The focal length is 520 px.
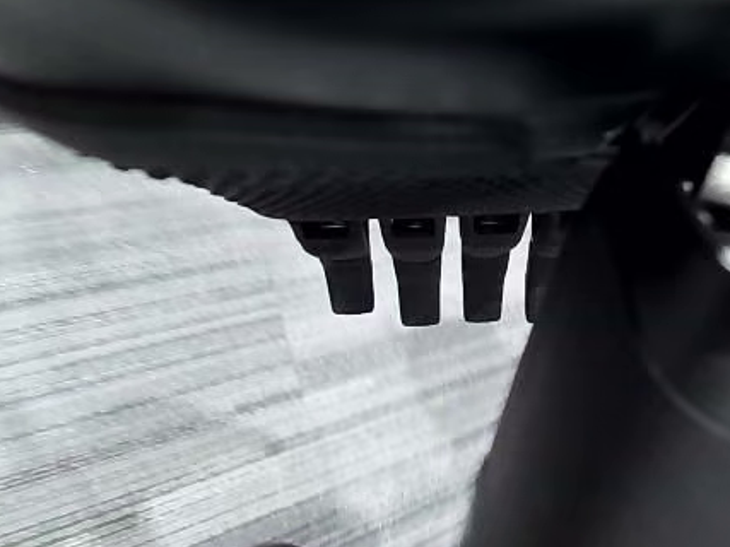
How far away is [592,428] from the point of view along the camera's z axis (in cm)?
6.5

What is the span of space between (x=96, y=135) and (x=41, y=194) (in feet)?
1.964

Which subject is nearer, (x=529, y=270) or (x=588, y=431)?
(x=588, y=431)

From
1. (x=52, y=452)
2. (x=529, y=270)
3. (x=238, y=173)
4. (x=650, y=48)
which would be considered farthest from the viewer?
(x=52, y=452)

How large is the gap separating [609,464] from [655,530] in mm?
11

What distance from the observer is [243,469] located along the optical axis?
557 millimetres

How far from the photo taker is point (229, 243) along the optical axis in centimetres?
60.3

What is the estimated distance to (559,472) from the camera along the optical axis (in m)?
0.070

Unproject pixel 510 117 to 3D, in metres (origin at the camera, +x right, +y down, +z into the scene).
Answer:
(0.017, -0.018, 0.058)

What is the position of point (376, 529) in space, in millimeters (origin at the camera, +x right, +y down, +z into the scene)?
(15, 273, 565)

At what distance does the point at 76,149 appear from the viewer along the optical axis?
2.84 inches

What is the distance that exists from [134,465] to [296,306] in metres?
0.211

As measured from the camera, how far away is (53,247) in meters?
0.579

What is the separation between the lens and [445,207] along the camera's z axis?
90mm

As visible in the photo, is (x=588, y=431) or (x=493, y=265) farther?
(x=493, y=265)

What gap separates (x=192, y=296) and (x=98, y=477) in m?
0.186

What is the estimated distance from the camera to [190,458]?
552 mm

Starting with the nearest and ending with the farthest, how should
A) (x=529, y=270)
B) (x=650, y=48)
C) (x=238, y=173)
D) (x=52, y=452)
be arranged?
(x=650, y=48)
(x=238, y=173)
(x=529, y=270)
(x=52, y=452)

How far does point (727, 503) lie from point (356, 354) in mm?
552

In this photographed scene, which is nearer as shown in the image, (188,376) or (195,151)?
(195,151)

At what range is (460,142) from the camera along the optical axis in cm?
6.3

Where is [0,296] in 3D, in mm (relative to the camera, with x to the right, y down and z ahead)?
(-339, 21, 559)

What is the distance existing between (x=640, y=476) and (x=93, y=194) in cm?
62.9
